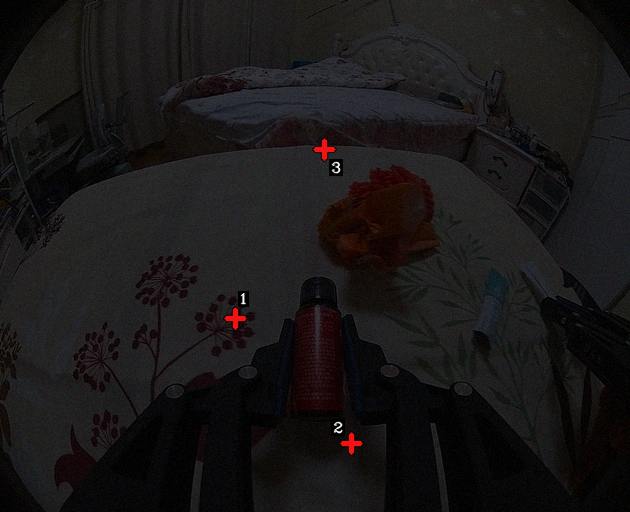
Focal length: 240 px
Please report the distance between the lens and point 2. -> approximately 3.8 inches
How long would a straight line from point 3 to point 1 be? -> approximately 11.6 inches
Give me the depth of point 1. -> approximately 5.8 inches
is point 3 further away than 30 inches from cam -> no
